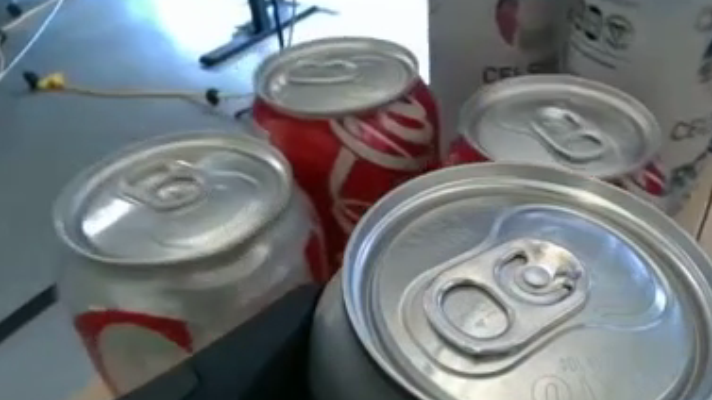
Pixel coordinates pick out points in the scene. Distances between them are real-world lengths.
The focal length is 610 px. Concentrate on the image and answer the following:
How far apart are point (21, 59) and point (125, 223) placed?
3.168m

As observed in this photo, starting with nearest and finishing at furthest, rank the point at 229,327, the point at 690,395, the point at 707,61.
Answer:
the point at 690,395
the point at 229,327
the point at 707,61

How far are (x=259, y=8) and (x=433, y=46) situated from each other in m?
2.710

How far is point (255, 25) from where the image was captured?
282.1cm

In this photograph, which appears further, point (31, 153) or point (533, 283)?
point (31, 153)

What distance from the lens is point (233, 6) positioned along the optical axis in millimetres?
3185

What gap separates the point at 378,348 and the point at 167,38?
3.076 metres

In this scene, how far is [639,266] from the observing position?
3.32 inches

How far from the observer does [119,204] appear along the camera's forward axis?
0.148m

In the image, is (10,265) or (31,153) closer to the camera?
(10,265)

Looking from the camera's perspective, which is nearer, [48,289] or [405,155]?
[405,155]

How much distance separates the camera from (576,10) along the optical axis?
7.78 inches

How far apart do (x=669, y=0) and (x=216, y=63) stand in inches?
102.82

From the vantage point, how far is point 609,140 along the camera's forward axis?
0.518 ft

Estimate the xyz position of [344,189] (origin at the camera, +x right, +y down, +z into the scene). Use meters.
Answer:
(-0.003, -0.003, 0.189)

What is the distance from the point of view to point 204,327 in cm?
13.8

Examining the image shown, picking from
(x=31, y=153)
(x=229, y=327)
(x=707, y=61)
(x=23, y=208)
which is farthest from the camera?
(x=31, y=153)

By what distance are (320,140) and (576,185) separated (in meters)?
0.101

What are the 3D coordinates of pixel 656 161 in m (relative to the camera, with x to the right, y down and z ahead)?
(0.080, -0.010, 0.155)

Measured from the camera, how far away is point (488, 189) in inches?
3.79

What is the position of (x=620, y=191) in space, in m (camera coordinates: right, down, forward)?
(0.042, -0.001, 0.094)

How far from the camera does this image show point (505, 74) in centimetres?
23.5
